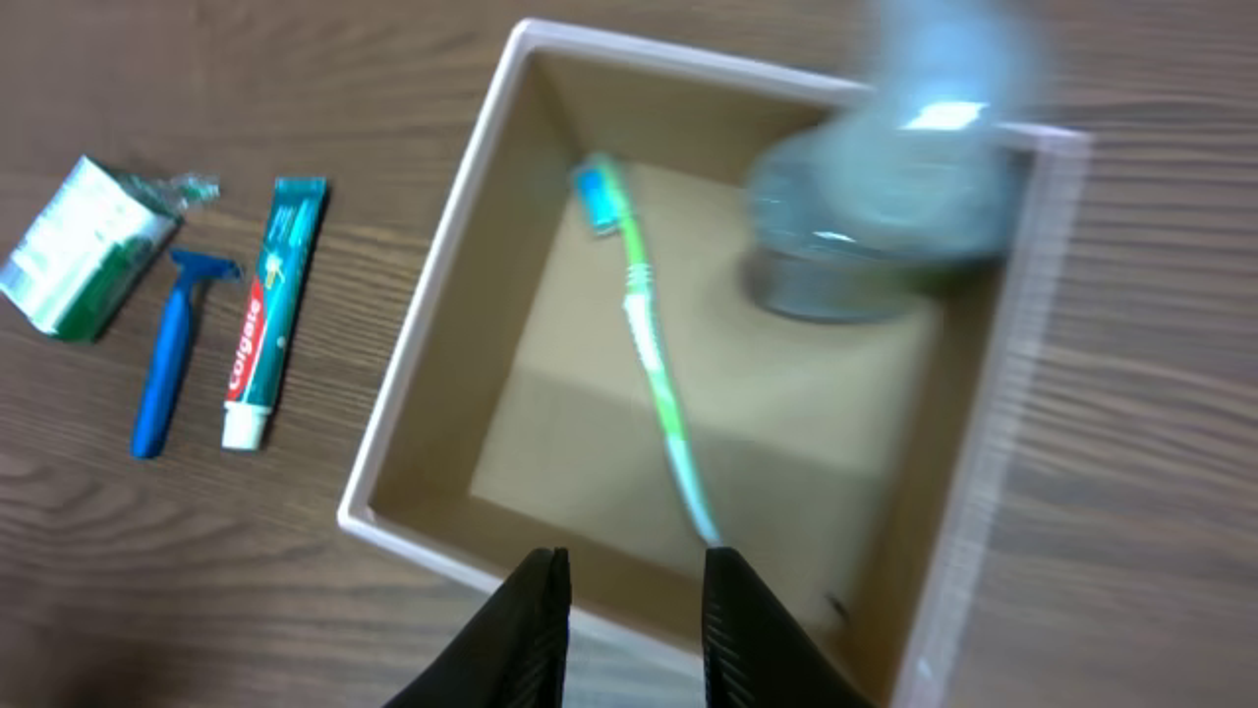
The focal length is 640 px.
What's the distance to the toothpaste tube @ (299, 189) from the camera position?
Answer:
34.3 centimeters
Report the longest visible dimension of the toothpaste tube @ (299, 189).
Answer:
14.4 centimeters
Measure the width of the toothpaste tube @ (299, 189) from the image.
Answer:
2.4 centimeters
